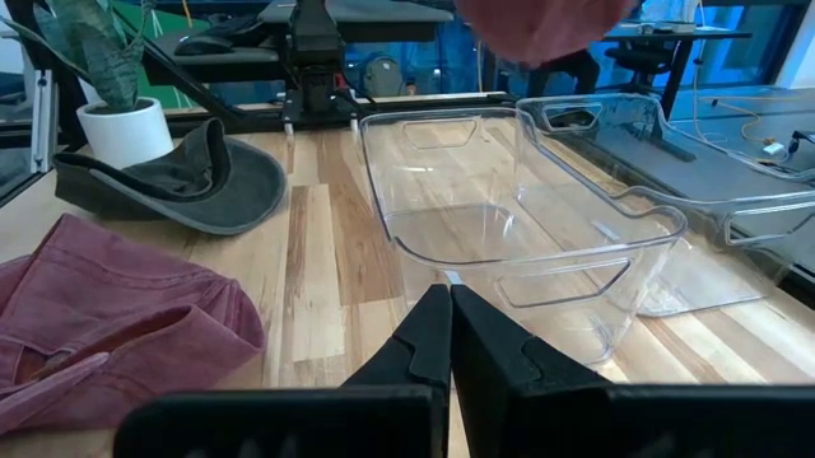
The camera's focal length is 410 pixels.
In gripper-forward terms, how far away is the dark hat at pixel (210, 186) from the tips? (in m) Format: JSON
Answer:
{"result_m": 0.359}
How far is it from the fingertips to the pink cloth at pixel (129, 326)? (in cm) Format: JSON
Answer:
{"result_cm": 21.7}
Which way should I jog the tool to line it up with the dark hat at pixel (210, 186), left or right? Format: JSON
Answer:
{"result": "left"}
